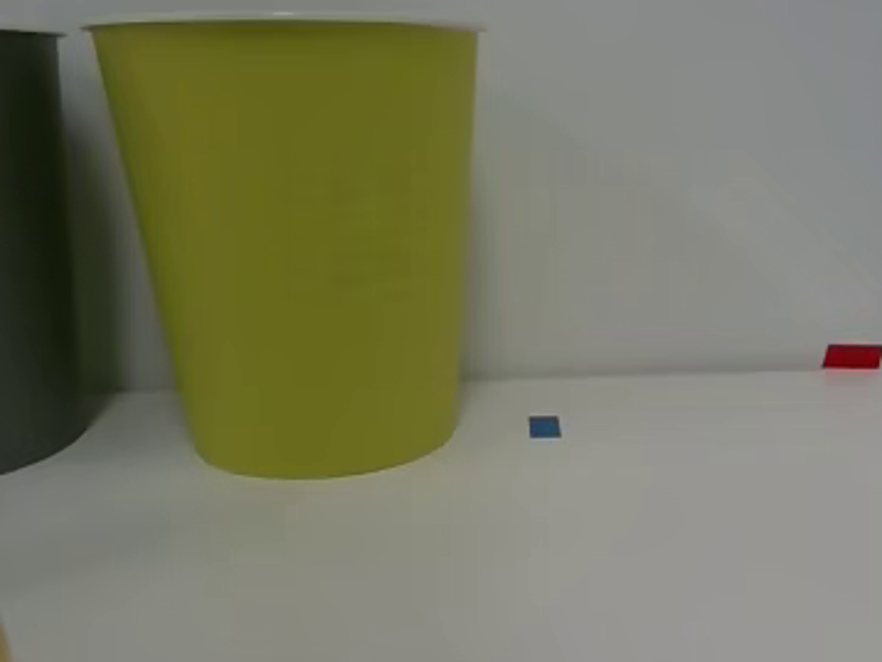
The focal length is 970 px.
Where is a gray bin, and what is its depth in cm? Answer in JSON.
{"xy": [11, 257], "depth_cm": 50.6}
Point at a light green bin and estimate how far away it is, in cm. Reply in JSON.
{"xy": [304, 242], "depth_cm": 47.2}
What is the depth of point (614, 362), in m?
0.710
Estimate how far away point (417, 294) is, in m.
0.516
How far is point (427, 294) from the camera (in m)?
0.522
